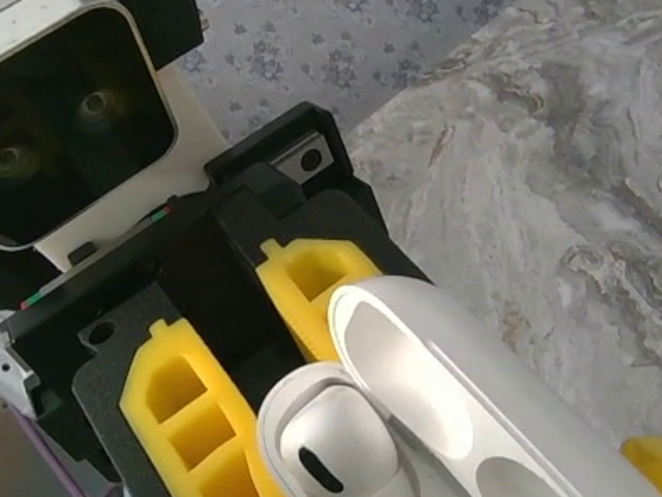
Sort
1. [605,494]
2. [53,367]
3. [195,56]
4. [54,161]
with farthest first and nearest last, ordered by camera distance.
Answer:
[195,56], [53,367], [54,161], [605,494]

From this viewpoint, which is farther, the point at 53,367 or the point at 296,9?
the point at 296,9

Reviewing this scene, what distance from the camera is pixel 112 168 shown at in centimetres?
12.8

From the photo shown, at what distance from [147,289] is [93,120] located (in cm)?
4.4

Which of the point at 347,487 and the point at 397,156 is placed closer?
the point at 347,487

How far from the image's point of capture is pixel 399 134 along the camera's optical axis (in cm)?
66.0

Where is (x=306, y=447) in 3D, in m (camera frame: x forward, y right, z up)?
(0.096, -0.004, -0.029)

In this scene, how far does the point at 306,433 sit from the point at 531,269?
0.41 meters

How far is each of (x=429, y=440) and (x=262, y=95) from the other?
2.204 feet

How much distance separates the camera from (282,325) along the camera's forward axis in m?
0.17

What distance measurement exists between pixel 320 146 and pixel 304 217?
0.03 meters

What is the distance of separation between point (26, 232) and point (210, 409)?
0.05 metres

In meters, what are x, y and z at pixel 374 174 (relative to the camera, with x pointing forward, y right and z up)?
(0.644, 0.041, 0.072)

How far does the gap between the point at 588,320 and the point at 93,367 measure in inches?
14.59

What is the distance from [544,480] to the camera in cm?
7.3

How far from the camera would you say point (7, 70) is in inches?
3.88

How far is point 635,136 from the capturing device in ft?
1.64

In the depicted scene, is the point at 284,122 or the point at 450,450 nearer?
the point at 450,450

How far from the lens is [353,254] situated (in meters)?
0.14

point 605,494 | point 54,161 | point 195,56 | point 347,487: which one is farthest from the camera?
point 195,56

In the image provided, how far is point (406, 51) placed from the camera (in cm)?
75.4

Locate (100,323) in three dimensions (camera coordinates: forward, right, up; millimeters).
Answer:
(144, -51, -17)

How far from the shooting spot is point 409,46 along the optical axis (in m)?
0.75
